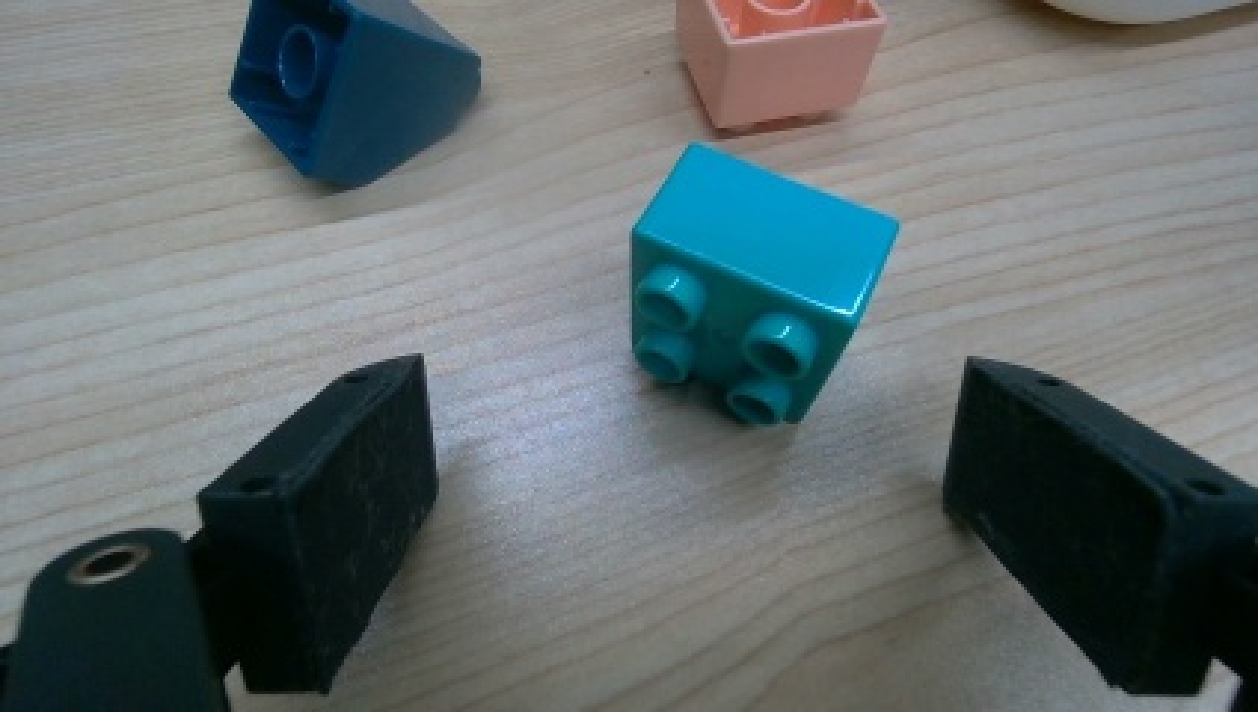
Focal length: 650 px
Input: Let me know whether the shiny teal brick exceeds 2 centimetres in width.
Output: Yes.
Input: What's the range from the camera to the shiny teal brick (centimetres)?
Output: 8.5 centimetres.
